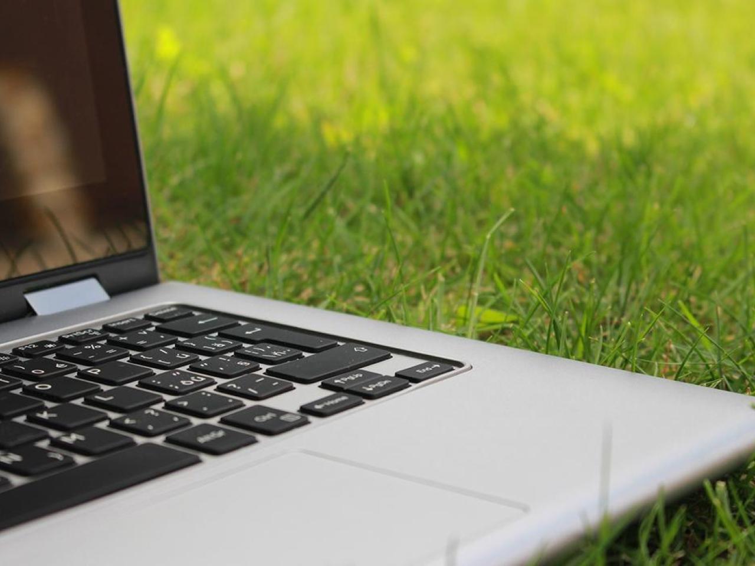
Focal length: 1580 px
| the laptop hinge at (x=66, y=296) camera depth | 552 mm |
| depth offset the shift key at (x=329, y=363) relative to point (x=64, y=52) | -74 mm |
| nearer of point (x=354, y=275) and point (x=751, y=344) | point (x=751, y=344) |
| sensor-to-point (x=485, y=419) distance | 448 mm |
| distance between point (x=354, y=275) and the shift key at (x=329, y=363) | 232 mm |
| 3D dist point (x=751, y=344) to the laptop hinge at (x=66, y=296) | 260 mm |
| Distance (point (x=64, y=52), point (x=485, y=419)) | 214 mm |
